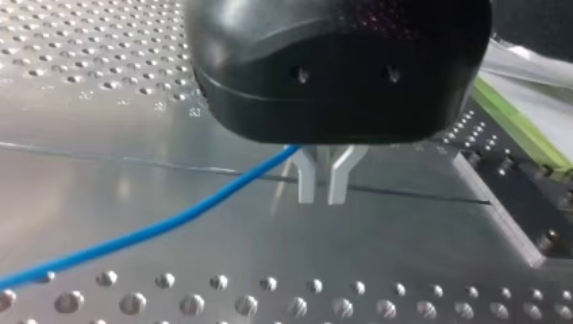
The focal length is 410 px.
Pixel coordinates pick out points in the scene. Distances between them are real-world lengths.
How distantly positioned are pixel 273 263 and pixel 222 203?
4.0 centimetres

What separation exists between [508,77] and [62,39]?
49.9 cm

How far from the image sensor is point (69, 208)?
0.549 ft

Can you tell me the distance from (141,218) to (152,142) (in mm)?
56

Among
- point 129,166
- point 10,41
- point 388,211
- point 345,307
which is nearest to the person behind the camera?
point 345,307

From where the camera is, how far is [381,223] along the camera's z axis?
0.712 ft

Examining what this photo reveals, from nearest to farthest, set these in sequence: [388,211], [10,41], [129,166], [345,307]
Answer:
[345,307] → [129,166] → [388,211] → [10,41]

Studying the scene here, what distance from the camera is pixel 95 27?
0.302m

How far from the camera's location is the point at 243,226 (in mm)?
187

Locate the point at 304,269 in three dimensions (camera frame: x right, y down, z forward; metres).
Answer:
(0.006, 0.041, 0.177)

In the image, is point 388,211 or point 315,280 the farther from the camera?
point 388,211

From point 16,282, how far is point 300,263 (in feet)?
0.342

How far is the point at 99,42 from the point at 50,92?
0.077 metres

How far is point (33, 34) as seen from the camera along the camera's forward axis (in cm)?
26.9

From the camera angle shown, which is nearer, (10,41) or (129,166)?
(129,166)

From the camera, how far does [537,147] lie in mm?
361

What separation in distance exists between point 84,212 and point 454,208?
0.200 metres

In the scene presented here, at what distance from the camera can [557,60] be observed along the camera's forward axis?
2.580 ft

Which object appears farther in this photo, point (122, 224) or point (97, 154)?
point (97, 154)

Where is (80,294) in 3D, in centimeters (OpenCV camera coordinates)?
(-7.1, 4.1, 14.0)

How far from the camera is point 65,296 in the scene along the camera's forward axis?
13.8cm

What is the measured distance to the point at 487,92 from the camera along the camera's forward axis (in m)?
0.445

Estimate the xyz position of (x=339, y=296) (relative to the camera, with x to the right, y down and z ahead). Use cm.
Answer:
(2.0, 5.1, 17.1)
